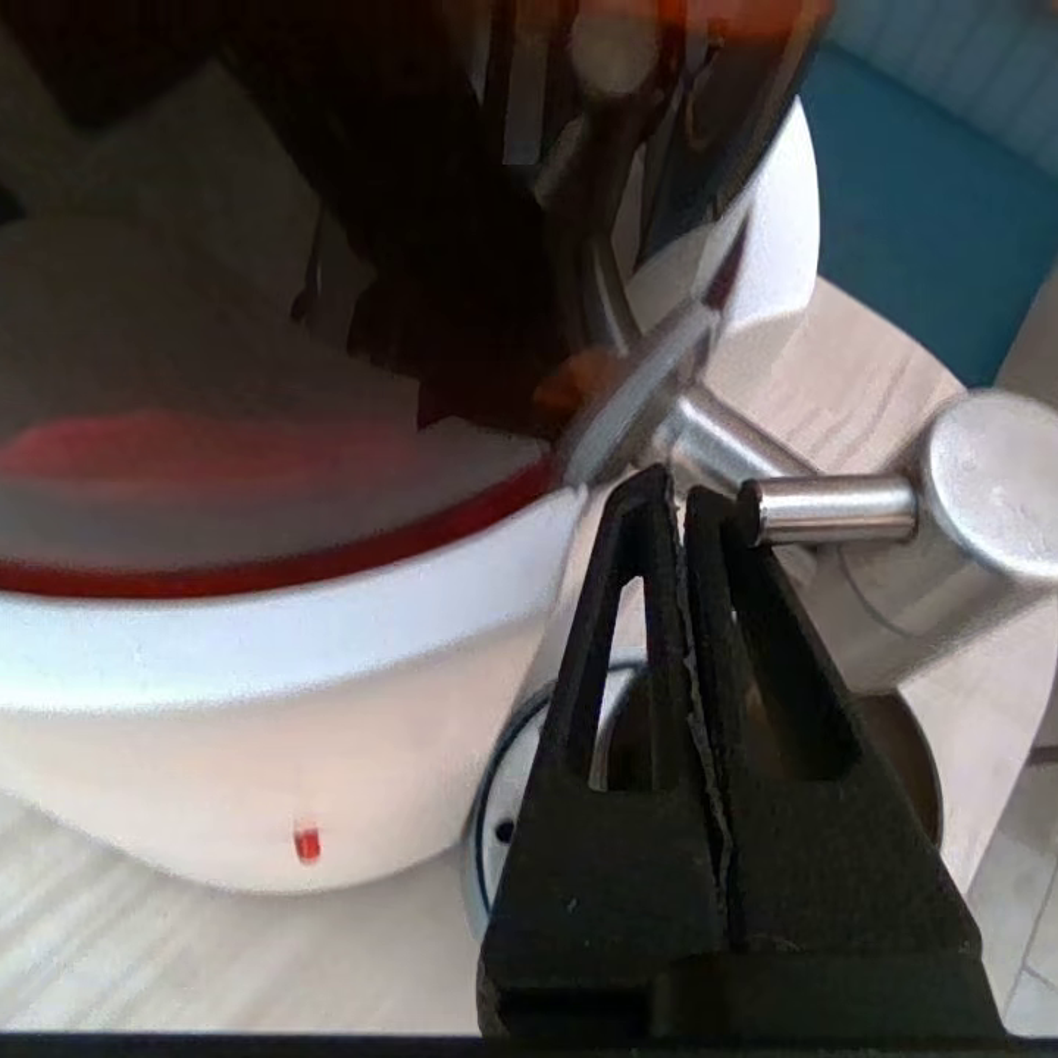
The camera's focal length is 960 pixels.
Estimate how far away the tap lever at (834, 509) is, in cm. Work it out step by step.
True size ≈ 2.1 cm
Endpoints: (736, 514), (918, 505)
Apparent size = √((918 - 736)² + (514 - 505)²) = 182 px
Distance from the camera = focal length · true size / apparent size = 960 · 2.1 / 182 = 11.1 cm
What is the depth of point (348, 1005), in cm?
31.8
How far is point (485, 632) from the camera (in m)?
0.128
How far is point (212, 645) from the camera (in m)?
0.118
